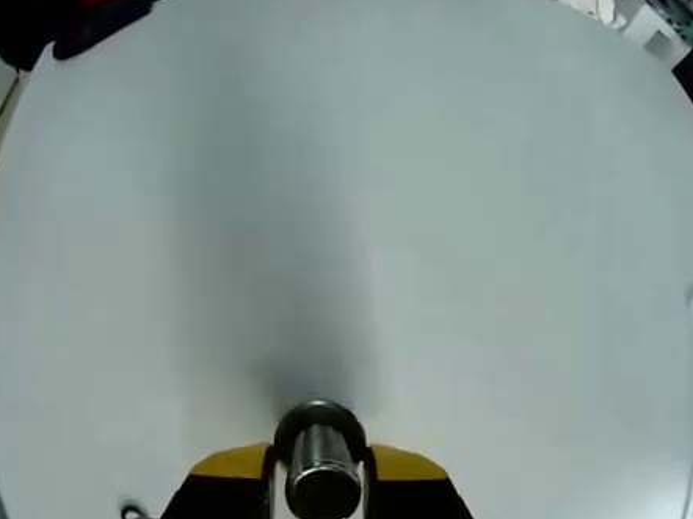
lens-to-large bolt at x=322, y=489 distance - 0.066 m
camera range to the point at x=469, y=38 - 0.223 m
est. distance the point at x=469, y=38 to the large bolt at x=322, y=489 - 0.311 m
dist the point at x=174, y=204 to the point at x=361, y=265 - 0.098 m
